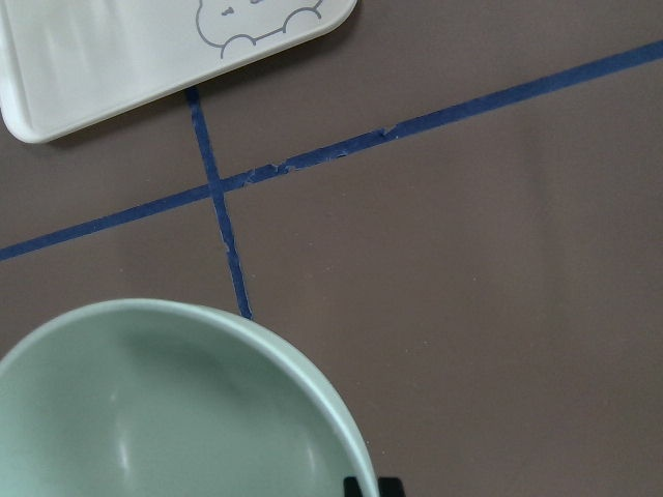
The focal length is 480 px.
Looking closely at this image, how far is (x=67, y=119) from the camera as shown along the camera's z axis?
0.385 metres

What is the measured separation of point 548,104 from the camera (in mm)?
290

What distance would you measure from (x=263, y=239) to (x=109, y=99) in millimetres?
168

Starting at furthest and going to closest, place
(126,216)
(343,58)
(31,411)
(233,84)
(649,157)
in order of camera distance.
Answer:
1. (126,216)
2. (233,84)
3. (343,58)
4. (649,157)
5. (31,411)

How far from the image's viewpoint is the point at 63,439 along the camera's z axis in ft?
0.605

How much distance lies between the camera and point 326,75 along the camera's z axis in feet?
1.074

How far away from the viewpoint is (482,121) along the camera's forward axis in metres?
0.301

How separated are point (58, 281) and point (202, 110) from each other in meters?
0.192

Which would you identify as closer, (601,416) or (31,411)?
(31,411)

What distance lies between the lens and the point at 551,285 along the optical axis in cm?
29.5

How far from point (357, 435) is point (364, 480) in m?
0.017

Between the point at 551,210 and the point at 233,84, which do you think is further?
the point at 233,84

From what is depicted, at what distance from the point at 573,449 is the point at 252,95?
316mm

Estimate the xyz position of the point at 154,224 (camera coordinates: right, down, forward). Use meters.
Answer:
(-0.138, -0.018, 0.372)

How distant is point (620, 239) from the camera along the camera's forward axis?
0.283 m

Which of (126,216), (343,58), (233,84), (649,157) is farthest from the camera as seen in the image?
(126,216)

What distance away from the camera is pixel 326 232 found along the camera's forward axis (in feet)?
1.095

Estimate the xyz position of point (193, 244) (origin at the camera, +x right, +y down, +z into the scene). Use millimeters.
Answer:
(-106, -2, 364)

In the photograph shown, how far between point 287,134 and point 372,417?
0.678 ft

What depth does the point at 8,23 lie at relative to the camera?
0.400m

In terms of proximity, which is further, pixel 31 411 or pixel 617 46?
pixel 617 46

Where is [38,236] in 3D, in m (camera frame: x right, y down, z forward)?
(-0.249, -0.009, 0.405)

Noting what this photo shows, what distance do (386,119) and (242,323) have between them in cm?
18.9
